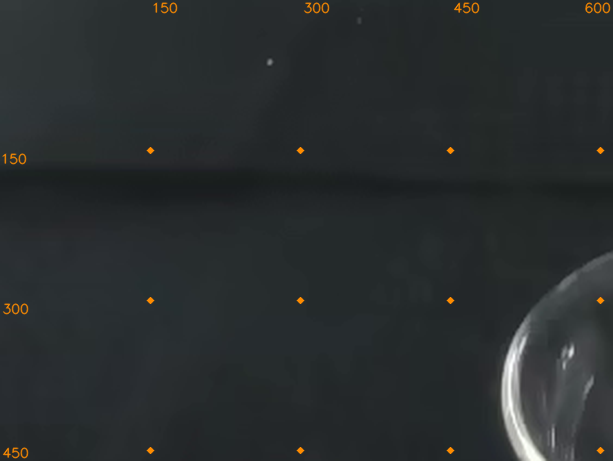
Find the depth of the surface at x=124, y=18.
Around 56.7 centimetres.
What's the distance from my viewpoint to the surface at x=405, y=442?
Around 36.0 centimetres.
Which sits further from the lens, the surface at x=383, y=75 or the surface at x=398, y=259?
The surface at x=383, y=75.
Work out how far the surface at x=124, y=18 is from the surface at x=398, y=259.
Around 21.2 centimetres.
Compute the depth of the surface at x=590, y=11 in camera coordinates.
Around 47.8 centimetres.
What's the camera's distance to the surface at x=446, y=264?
Around 40.5 centimetres.
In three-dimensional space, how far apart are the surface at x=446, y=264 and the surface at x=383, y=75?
Around 10.6 centimetres.
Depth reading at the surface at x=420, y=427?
Around 36.3 centimetres.
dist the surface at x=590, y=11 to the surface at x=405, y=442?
Around 19.6 centimetres.
